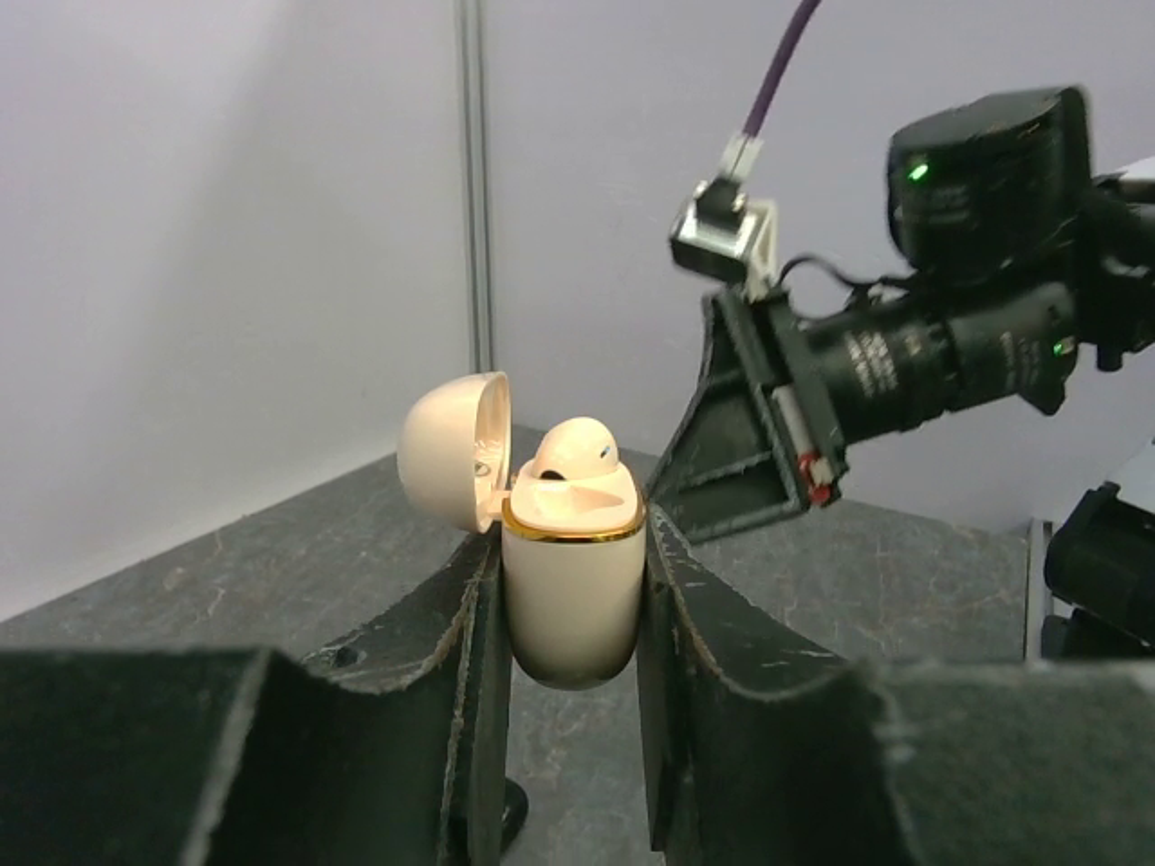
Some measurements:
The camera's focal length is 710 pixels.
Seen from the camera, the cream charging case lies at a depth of 10.4 cm.
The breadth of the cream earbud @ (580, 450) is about 1.4 cm.
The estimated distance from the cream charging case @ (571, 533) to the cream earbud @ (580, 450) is 2.2 cm.
